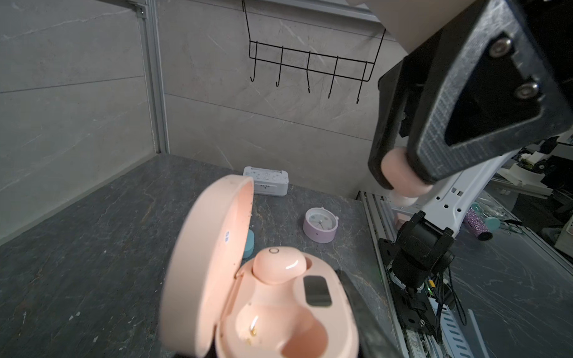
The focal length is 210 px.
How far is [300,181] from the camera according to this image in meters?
0.771

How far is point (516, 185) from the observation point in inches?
38.95

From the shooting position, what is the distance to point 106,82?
1.747 feet

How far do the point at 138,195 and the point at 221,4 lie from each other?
0.527 meters

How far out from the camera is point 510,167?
1.065 m

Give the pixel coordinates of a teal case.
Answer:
(248, 243)

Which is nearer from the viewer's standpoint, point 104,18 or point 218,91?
point 104,18

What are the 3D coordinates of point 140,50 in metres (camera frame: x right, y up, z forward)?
(-0.430, 0.357, 0.609)

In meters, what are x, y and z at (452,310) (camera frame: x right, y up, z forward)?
(0.329, -0.243, 0.418)

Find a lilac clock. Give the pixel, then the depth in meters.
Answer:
[320, 224], 0.529 meters

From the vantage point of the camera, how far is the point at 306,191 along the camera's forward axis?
2.239 ft

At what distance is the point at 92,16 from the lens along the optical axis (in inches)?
18.32

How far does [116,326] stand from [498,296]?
72.9 centimetres

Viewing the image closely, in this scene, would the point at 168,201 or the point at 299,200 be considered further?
the point at 299,200

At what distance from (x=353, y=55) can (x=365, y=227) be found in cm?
44.9

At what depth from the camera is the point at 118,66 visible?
1.820 ft

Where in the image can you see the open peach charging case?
[281,318]

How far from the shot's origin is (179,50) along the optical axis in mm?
632

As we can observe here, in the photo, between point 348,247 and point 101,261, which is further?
point 348,247

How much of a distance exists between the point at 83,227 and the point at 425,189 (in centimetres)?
59.0
